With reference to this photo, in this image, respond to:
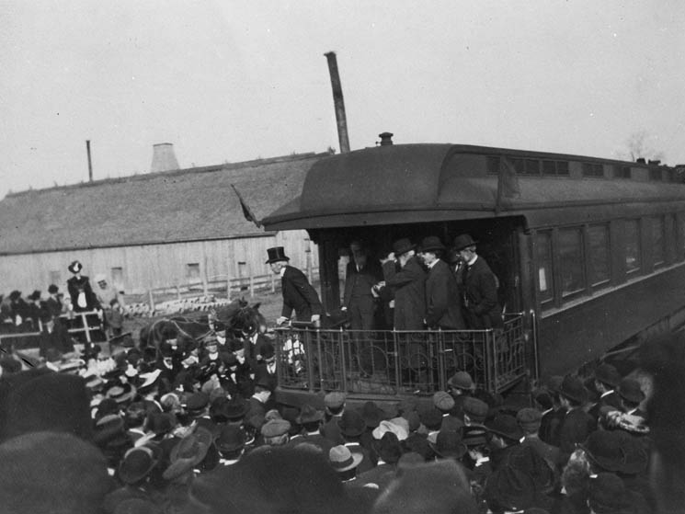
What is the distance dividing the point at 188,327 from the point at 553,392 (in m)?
5.81

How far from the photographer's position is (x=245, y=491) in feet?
11.4

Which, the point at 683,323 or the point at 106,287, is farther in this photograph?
the point at 683,323

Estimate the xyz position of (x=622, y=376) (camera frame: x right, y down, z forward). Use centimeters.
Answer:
(205, 87, 497)

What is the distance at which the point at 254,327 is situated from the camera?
939 cm

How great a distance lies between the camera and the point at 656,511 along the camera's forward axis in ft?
12.2

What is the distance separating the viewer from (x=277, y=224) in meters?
6.98

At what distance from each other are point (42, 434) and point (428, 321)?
3.44 m

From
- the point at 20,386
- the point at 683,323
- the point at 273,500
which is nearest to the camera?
the point at 273,500

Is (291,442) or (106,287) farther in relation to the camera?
(106,287)

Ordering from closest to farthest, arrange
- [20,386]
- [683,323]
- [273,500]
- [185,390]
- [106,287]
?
[273,500]
[20,386]
[185,390]
[106,287]
[683,323]

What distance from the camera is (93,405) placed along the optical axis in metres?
5.99

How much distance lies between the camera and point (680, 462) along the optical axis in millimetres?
4126

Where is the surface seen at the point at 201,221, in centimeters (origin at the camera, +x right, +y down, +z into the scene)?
(-560, -143, 2709)

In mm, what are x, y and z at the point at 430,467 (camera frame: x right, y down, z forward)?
(453, 1081, 3496)

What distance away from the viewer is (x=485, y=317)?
21.7 ft

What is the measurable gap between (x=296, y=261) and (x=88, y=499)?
2120 cm

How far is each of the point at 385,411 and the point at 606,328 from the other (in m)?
4.30

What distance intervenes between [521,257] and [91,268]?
22.9 m

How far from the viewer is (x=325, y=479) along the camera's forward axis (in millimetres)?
3478

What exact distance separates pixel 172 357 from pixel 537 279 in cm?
445

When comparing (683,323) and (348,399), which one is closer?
(348,399)

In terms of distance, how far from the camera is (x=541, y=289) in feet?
23.8
